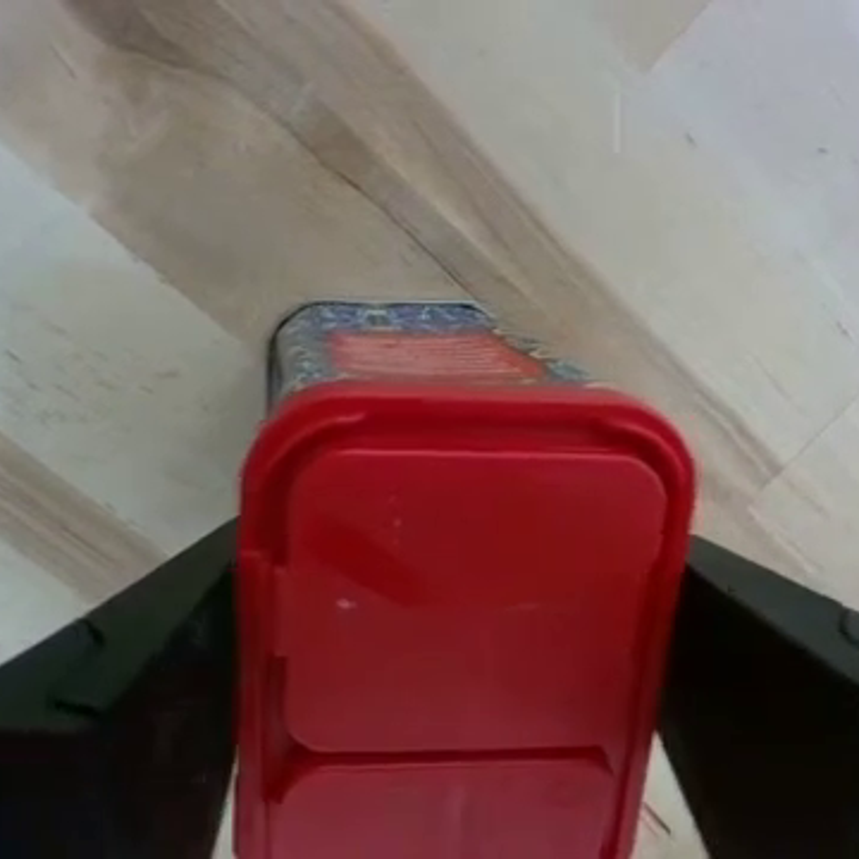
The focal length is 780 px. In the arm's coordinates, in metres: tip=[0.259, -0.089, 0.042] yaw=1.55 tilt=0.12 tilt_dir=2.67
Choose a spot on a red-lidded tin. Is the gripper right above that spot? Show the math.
Red-lidded tin: pixel (466, 485)
Where the gripper would land: (455, 554)
Gap right in the image ≈ -0.003 m
Gap up in the image ≈ 0.020 m
Image right, in the arm's axes = (cos(yaw), sin(yaw)) = (cos(1.55), sin(1.55)) = (0.021, 1.000)
Image up, in the arm's axes = (-sin(yaw), cos(yaw)) = (-1.000, 0.021)
Move = gap right × image right + gap up × image up = -0.003 × (0.021, 1.000) + 0.020 × (-1.000, 0.021) = (-0.020, -0.003) m
New position = tip + move = (0.259, -0.089) + (-0.020, -0.003) = (0.239, -0.092) m
Length of the move = √((-0.020)² + (-0.003)²) = 0.02022 m
Lined up (within 0.02 m)? 0.02022 ≥ 0.02, so no
